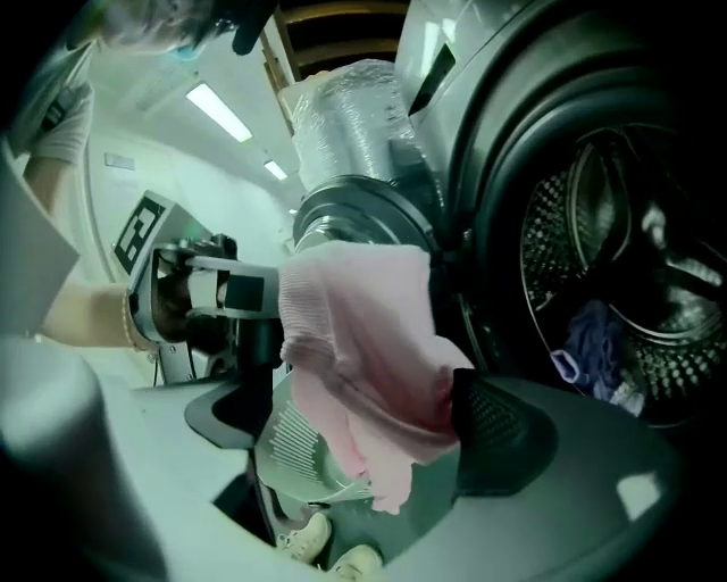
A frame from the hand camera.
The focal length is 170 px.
Query: checking depth order, the spot at x=230, y=183 or the spot at x=467, y=326 nearer the camera?
Options: the spot at x=467, y=326 | the spot at x=230, y=183
Result: the spot at x=467, y=326
Query: Report the point-to-point distance between the spot at x=467, y=326 and the spot at x=230, y=241.
Options: 42 cm | 25 cm
Result: 42 cm
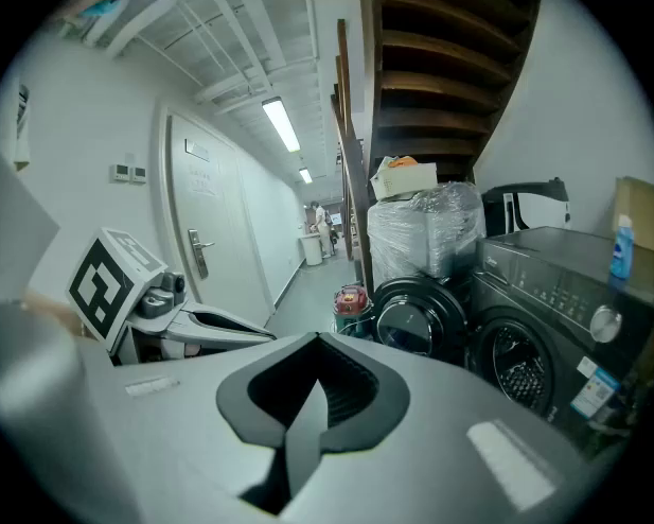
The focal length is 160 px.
Query: checking depth order, the spot at x=187, y=261 or the spot at x=202, y=352 nearer the camera?
Options: the spot at x=202, y=352 | the spot at x=187, y=261
Result: the spot at x=202, y=352
Query: Report the point-to-point distance between the spot at x=187, y=261 and the spot at x=384, y=179.
Options: 126 cm | 17 cm | 64 cm | 33 cm
Result: 126 cm
